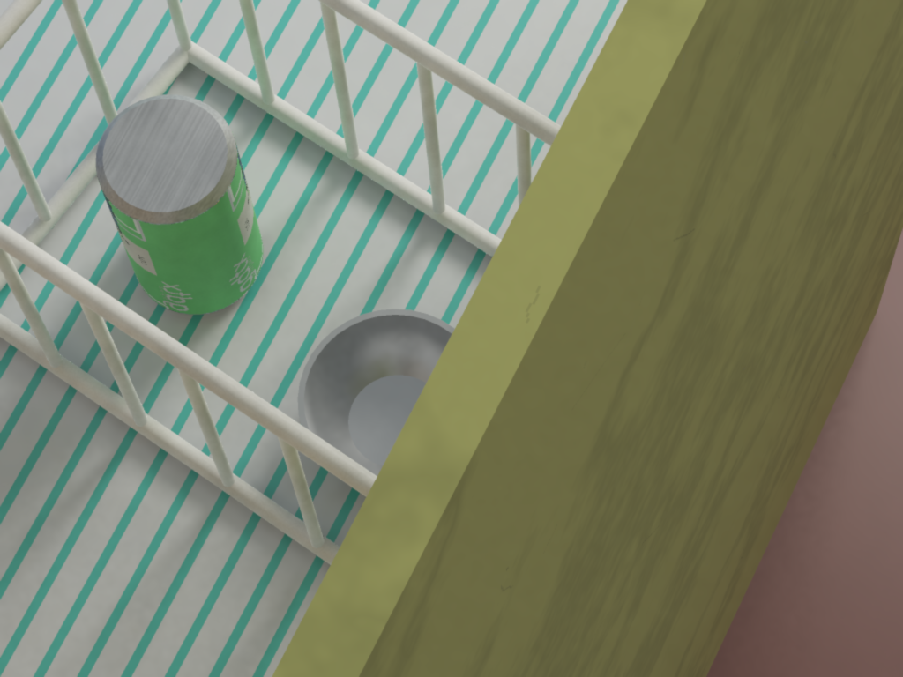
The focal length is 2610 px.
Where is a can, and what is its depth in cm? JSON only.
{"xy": [181, 203], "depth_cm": 119.8}
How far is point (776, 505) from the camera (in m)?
2.087
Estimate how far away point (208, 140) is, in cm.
120.8
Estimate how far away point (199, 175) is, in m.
1.202
